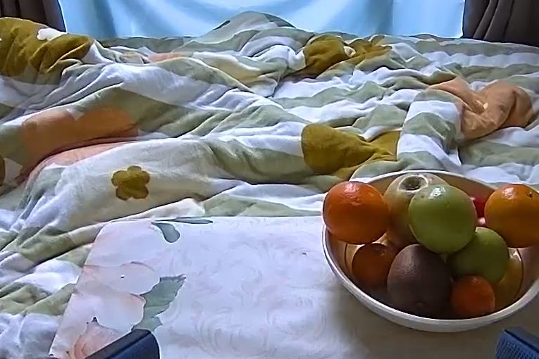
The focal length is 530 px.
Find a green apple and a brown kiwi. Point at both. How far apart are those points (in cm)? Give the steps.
Green apple: at (441, 217), depth: about 39.3 cm
Brown kiwi: at (418, 279), depth: about 39.1 cm
Difference across the image: about 5.0 cm
Depth difference = 39.3 - 39.1 = 0.2 cm
Total distance = sqrt(difference across the image^2 + depth difference^2) = sqrt(5.0^2 + 0.2^2) = 5.0 cm
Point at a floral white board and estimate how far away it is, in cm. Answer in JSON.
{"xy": [256, 357], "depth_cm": 38.9}
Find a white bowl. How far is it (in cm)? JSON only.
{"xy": [533, 286], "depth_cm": 39.7}
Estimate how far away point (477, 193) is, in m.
0.502
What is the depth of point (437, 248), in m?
0.399
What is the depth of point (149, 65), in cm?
99.9
